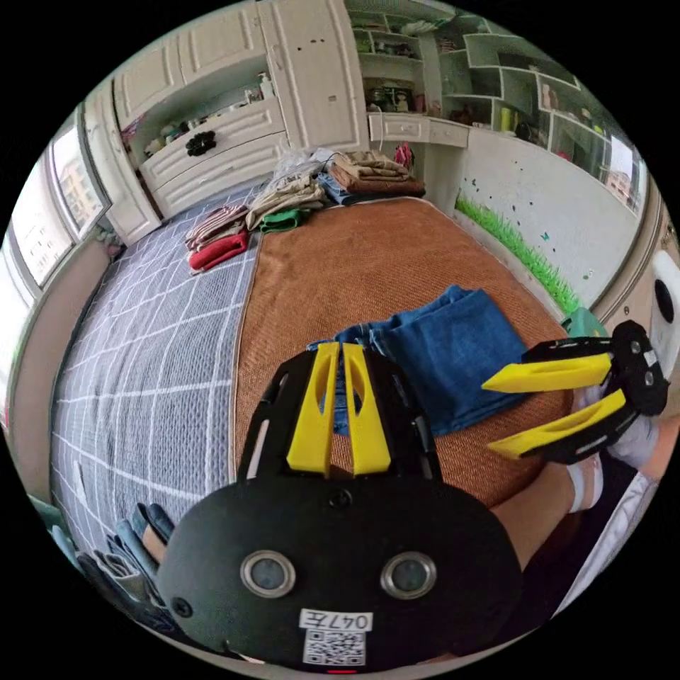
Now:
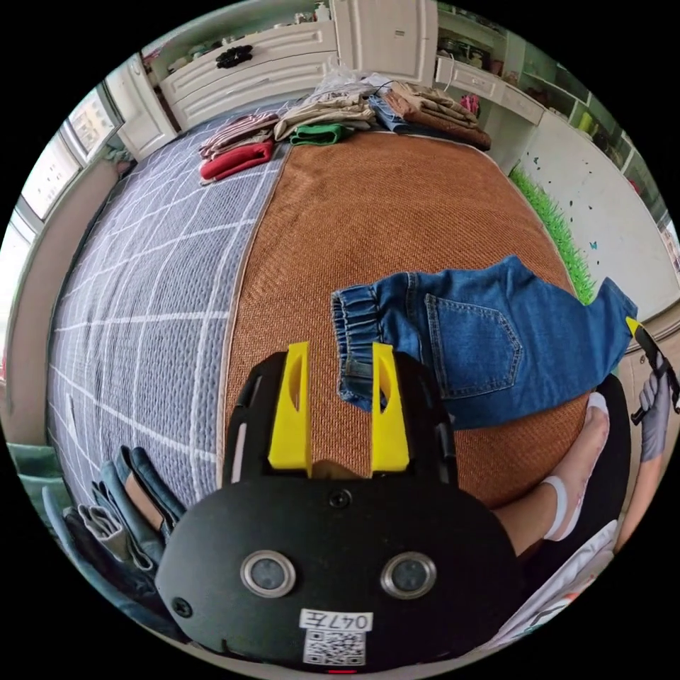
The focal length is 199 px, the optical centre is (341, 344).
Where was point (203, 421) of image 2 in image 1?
[216, 471]
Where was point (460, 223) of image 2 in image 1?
[405, 271]
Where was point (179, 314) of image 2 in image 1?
[188, 386]
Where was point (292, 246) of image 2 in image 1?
[274, 322]
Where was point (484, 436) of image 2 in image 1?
[465, 437]
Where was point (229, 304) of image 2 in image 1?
[230, 373]
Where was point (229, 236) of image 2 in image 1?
[222, 319]
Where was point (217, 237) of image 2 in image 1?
[213, 320]
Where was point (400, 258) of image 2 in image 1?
[359, 314]
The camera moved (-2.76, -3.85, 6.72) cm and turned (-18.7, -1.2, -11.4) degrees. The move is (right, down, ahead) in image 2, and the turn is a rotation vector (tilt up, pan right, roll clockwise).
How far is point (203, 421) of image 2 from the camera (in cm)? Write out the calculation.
Match in image 1: (216, 471)
Lens distortion: too large to triangulate
Depth by eye: about 24.3 cm
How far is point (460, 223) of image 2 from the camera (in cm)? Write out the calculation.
Match in image 1: (405, 271)
Lens distortion: too large to triangulate
Depth by eye: about 32.4 cm
